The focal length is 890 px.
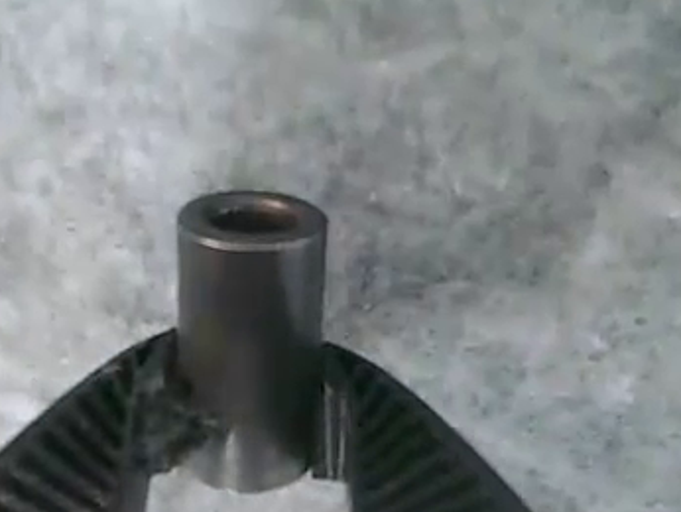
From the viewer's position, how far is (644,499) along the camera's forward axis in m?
0.156

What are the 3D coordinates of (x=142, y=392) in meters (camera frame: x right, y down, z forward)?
(-0.024, 0.017, 0.109)

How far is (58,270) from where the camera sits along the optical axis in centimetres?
13.3

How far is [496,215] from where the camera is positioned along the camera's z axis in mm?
130

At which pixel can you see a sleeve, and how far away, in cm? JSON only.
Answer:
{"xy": [252, 270], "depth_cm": 10.5}

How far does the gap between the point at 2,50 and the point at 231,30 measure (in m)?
0.031

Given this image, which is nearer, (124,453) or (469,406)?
(124,453)

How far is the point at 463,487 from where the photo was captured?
0.100 m

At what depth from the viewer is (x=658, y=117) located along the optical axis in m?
0.124

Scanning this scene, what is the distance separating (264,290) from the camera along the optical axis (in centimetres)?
10.6

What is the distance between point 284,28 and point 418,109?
2.1 centimetres

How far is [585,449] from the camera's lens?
15.0cm

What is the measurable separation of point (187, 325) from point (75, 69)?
39mm

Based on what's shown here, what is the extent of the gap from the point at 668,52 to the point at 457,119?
2.8 cm

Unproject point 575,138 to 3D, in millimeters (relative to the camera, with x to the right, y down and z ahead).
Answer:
(32, -16, 125)

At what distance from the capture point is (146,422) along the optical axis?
108mm
